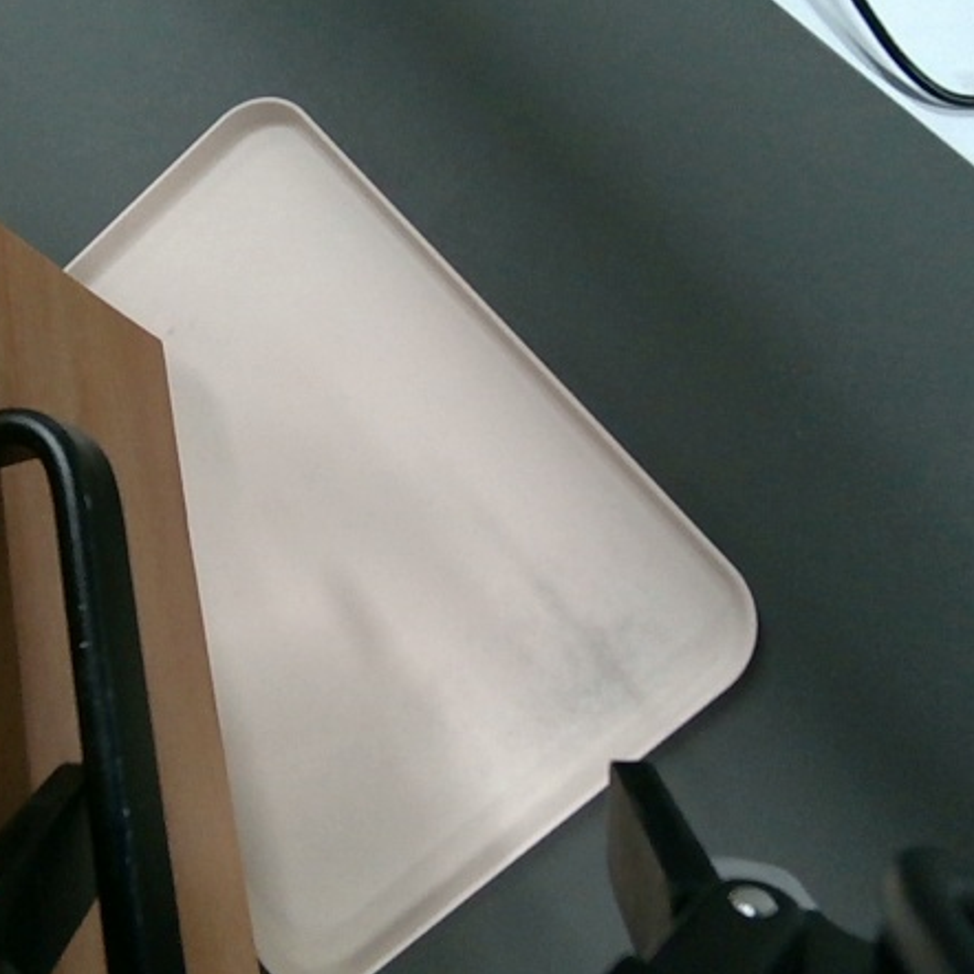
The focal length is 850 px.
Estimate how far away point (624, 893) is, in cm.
12.9
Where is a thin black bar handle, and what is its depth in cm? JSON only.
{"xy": [144, 964], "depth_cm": 12.0}
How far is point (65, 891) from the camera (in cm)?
12.2
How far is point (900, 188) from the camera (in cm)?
36.9
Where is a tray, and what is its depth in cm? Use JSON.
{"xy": [463, 611], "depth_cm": 38.9}
